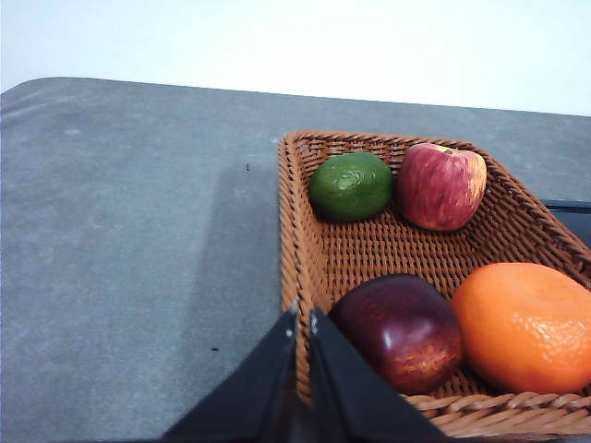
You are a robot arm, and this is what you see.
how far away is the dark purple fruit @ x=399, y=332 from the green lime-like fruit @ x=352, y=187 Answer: 16 cm
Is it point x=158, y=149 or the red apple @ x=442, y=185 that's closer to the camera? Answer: The red apple @ x=442, y=185
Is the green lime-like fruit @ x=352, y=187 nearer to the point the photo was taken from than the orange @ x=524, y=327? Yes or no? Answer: No
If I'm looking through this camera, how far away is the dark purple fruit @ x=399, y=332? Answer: 19 cm
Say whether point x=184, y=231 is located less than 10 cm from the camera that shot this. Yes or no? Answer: No
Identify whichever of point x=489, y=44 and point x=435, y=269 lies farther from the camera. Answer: Point x=489, y=44
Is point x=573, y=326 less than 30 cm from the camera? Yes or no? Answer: Yes
